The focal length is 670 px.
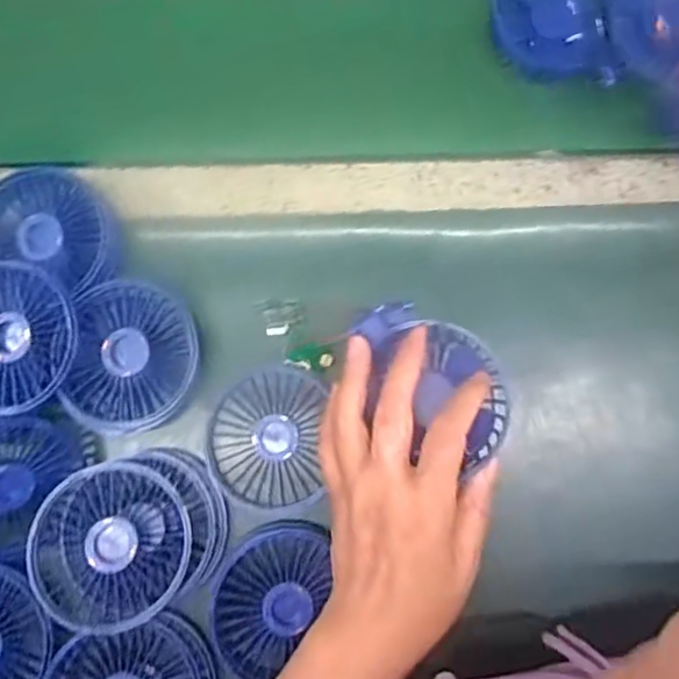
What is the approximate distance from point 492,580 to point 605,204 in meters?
0.253

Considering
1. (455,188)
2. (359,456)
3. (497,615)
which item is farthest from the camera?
(455,188)

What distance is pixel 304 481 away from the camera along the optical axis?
42.9 centimetres

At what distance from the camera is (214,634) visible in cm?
40.8

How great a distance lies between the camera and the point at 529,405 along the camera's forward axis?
17.48 inches

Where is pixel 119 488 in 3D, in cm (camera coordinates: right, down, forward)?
(-13.2, 8.7, 40.9)

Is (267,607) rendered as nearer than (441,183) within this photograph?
Yes

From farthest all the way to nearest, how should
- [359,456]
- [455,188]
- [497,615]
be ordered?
[455,188] > [497,615] > [359,456]

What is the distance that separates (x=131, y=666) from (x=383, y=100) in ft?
1.954

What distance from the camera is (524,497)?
43.6 centimetres

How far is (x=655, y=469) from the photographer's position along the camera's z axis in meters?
0.442

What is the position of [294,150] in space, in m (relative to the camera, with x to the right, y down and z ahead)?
(-0.053, -0.226, 0.766)

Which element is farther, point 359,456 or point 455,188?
point 455,188

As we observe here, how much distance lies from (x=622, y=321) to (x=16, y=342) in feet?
1.268

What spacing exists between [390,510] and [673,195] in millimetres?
286

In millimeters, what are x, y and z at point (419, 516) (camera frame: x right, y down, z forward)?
(41, 89, 358)

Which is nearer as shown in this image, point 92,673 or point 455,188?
point 92,673

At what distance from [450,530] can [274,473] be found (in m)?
0.119

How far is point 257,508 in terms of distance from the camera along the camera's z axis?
42.5 cm

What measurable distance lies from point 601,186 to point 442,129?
1.097 feet

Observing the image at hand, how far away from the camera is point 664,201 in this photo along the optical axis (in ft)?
1.471

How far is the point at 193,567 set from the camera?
0.411m

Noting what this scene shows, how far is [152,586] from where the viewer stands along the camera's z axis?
40.7 centimetres
